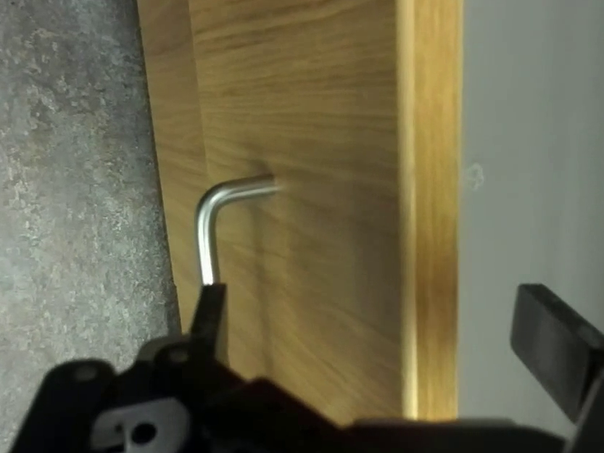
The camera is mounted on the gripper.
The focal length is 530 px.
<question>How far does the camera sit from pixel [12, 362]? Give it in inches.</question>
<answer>Approx. 33.4 in.</answer>
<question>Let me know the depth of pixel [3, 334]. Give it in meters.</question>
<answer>Approx. 0.833 m.</answer>
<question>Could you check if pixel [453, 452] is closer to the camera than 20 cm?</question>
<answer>Yes.</answer>
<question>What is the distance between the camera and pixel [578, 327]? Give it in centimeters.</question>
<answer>Approx. 13.3 cm.</answer>
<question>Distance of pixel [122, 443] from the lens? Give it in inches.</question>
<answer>Approx. 4.3 in.</answer>
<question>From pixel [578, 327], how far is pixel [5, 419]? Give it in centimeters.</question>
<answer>Approx. 97.3 cm.</answer>
